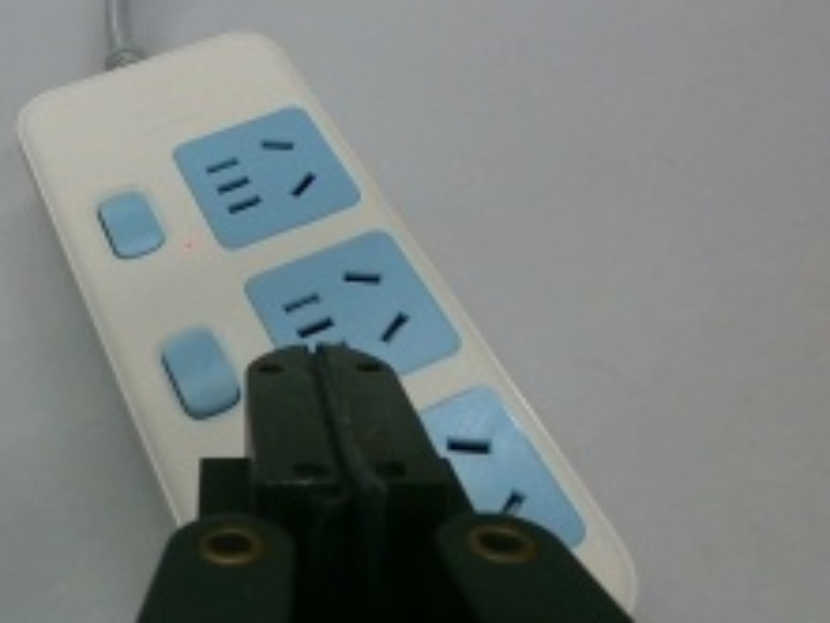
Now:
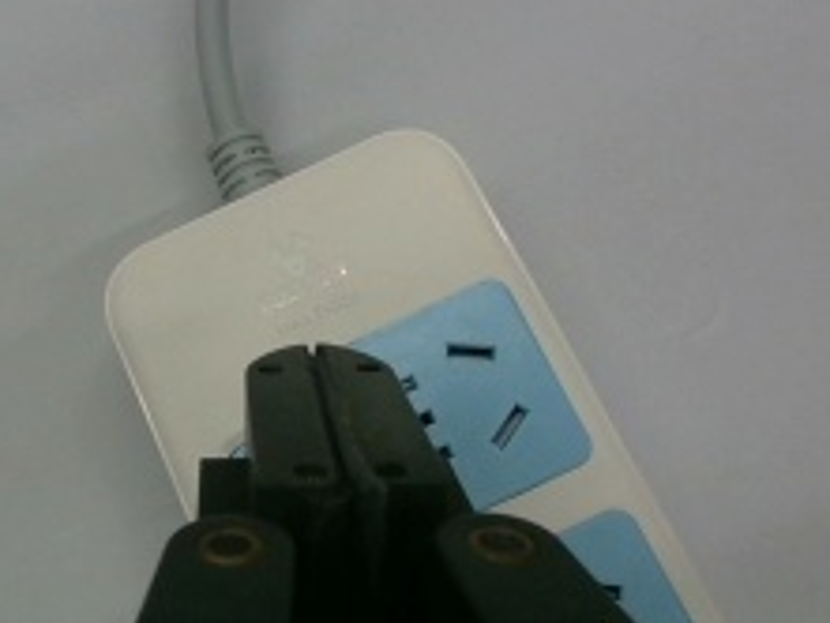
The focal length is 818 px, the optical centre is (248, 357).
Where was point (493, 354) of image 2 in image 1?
[294, 148]
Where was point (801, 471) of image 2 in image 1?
[540, 281]
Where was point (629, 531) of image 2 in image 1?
[388, 244]
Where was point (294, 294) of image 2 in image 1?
[155, 118]
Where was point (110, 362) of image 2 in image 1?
[18, 218]
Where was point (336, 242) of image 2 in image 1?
[187, 90]
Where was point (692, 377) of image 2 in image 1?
[459, 225]
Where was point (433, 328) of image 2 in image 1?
[251, 133]
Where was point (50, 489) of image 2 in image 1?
out of view
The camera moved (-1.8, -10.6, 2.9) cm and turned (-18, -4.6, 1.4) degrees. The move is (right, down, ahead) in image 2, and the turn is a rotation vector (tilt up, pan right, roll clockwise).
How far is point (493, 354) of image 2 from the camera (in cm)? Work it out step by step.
Same point in image 1: (294, 148)
Lens distortion: small
With the camera's turn undone = (294, 148) rotated by (18, 4.6, -1.4) degrees = (363, -166)
Disparity in y = -166 - 354 = -520 px
Pixels from centre = -166 - 357 = -523 px
Depth = (focal length * move down - pixels from centre * move ahead) / disparity = (818 * (-10.6) - (-523) * 2.9) / (-520) = (-8670.8 - (-1516.7)) / (-520) = -7154.1 / (-520) = 13.8 cm
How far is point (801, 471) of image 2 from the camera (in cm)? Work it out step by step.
Same point in image 1: (540, 281)
Lens distortion: small
With the camera's turn undone = (540, 281) rotated by (18, 4.6, -1.4) degrees = (641, -13)
Disparity in y = -13 - 471 = -484 px
Pixels from centre = -13 - 357 = -370 px
Depth = (focal length * move down - pixels from centre * move ahead) / disparity = (818 * (-10.6) - (-370) * 2.9) / (-484) = (-8670.8 - (-1073)) / (-484) = -7597.8 / (-484) = 15.7 cm
